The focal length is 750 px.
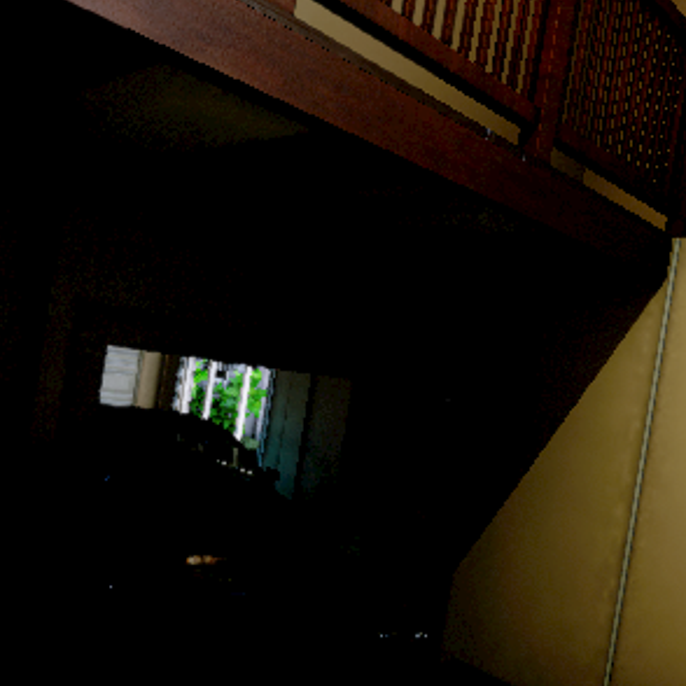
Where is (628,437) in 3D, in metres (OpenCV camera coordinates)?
(1.35, 0.45, 3.35)

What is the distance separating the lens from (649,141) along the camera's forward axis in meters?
3.17

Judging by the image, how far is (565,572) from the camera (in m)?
3.49

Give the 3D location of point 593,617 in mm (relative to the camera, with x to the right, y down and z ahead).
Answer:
(1195, 1300, 3345)

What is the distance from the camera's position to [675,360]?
10.6ft

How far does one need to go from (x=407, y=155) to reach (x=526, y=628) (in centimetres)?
255

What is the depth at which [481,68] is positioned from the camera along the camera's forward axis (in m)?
2.39

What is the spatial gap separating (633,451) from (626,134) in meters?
1.41

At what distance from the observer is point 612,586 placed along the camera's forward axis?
3297 mm

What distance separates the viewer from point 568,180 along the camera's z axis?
273 centimetres

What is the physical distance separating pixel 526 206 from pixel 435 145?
498mm

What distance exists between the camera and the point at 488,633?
3768 millimetres

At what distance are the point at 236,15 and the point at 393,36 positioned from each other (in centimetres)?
52

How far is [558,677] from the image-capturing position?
343cm

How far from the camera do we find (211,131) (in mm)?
2334

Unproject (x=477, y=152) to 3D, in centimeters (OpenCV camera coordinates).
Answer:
(44, -60, 238)
